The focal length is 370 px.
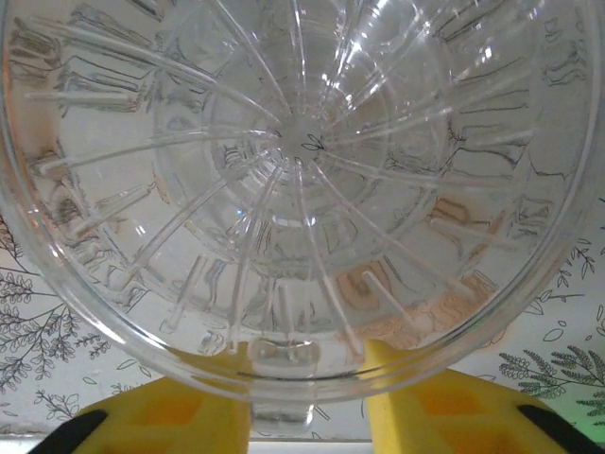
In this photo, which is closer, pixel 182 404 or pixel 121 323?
pixel 182 404

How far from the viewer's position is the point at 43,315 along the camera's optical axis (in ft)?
0.491

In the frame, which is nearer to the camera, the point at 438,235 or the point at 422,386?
the point at 422,386

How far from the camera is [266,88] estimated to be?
0.446 feet

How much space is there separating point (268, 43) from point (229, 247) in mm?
77

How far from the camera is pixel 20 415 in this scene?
0.156 metres

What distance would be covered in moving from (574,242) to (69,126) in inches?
7.98

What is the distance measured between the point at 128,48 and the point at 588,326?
8.46 inches

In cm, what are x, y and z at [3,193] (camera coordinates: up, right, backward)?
(1.3, -11.4, -13.7)

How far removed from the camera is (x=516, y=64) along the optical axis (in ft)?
0.453

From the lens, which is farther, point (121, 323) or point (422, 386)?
point (121, 323)

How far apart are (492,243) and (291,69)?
103 millimetres

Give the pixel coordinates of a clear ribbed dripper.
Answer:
(293, 180)

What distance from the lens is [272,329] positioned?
150mm

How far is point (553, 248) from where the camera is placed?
0.149m

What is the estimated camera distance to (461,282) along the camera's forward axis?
0.148 meters

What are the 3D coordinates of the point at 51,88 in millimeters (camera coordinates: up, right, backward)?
(50, -93, -133)

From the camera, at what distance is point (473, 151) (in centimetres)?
14.3
